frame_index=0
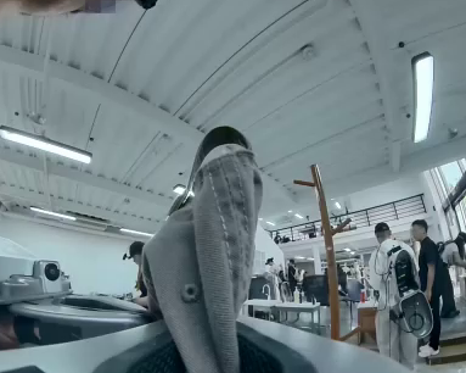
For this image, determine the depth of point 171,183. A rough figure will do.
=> 324 centimeters
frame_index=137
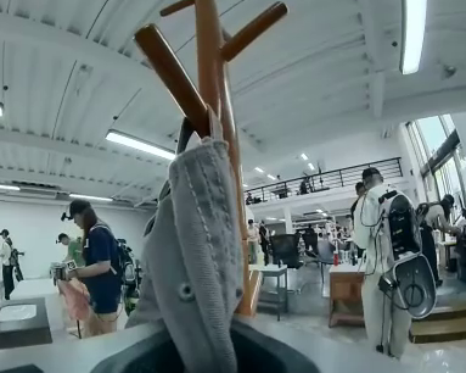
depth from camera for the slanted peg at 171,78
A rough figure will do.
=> 11 centimeters
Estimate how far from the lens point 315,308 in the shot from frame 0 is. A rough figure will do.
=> 242 centimeters
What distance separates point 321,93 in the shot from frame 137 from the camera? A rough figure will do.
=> 219 centimeters
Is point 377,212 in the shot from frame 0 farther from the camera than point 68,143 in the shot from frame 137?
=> yes
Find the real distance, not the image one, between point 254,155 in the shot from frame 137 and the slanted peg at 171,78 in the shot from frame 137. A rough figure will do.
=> 337 centimeters
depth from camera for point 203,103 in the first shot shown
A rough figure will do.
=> 184 centimeters
